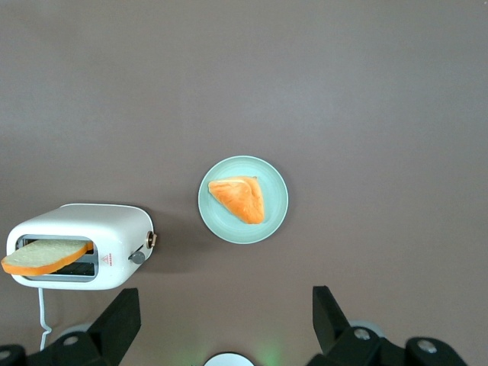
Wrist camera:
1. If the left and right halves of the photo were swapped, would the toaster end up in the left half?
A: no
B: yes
A
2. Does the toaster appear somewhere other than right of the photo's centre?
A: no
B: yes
B
